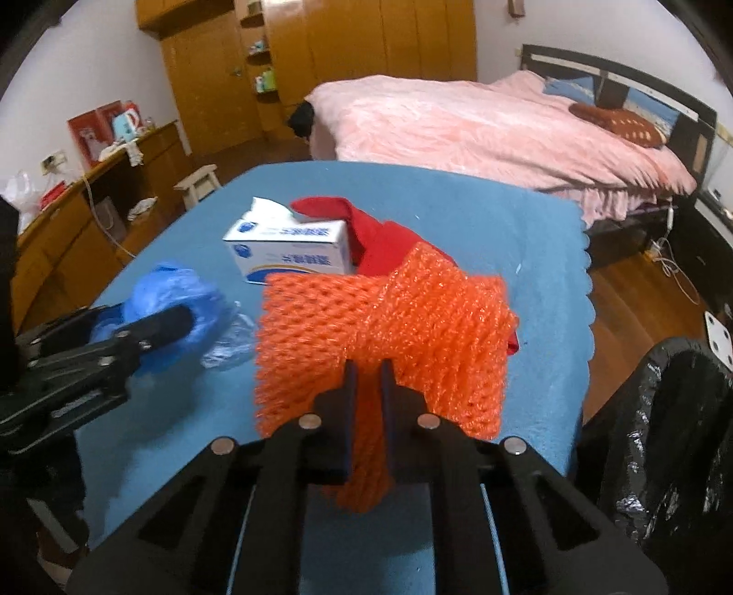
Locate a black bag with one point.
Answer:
[677, 434]

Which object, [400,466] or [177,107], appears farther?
[177,107]

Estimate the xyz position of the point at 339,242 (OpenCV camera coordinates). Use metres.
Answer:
(-0.020, -0.042, 0.200)

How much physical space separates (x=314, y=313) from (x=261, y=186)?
373 millimetres

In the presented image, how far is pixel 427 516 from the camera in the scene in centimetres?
11.5

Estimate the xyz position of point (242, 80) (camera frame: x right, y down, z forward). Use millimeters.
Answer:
(-1436, -2521, 2235)

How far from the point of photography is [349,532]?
11.2 cm

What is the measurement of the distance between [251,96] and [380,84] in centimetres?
215.1

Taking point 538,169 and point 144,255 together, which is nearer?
point 144,255

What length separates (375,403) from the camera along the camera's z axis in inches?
4.44

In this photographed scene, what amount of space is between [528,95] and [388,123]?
5.380ft

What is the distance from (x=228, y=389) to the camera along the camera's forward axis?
0.589ft

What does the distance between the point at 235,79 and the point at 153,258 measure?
334.1cm

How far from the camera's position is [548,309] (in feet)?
0.65

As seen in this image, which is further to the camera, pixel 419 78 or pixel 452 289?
pixel 419 78

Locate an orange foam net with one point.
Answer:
(390, 320)

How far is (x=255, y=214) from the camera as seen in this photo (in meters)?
0.27

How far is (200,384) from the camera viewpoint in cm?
18.3

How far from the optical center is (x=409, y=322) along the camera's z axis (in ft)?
0.38
